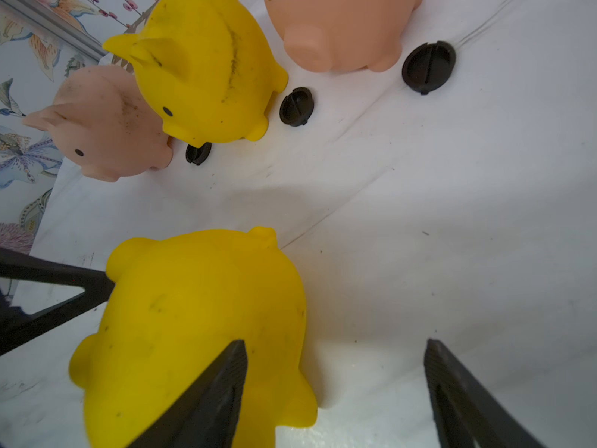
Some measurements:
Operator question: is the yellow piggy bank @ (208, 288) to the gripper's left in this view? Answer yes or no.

Yes.

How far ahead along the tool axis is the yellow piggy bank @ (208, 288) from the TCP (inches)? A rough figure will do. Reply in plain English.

To be level with the yellow piggy bank @ (208, 288), the gripper must still advance 1 in.

